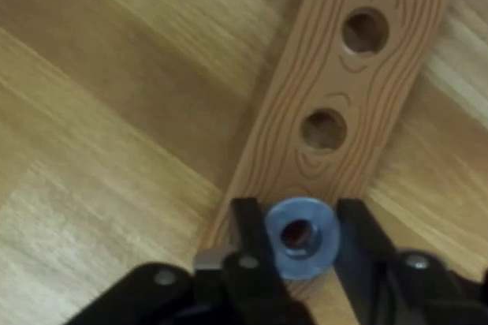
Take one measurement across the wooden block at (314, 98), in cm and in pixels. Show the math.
Real size: about 4.1 cm
Endpoints: (269, 80), (392, 129)
Apparent size = sqrt((392 - 269)^2 + (129 - 80)^2) = 132 px
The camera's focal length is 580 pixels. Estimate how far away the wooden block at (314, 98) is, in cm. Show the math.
Depth = focal length * real size / apparent size = 580 * 4.1 / 132 = 18.0 cm
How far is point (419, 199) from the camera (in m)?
0.19
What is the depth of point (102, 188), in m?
0.18
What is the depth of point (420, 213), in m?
0.19
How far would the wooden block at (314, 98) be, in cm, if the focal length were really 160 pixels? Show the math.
Depth = focal length * real size / apparent size = 160 * 4.1 / 132 = 5.0 cm
